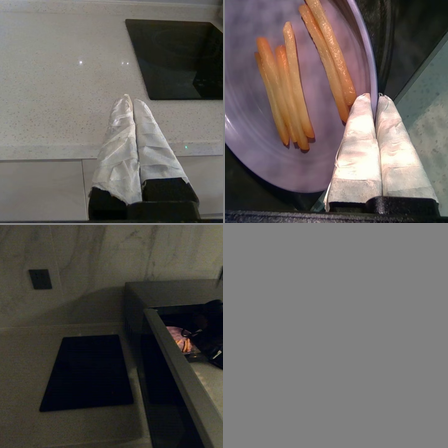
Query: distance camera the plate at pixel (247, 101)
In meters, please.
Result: 0.213
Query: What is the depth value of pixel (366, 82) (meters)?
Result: 0.136
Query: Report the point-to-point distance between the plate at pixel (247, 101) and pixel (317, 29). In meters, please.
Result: 0.113
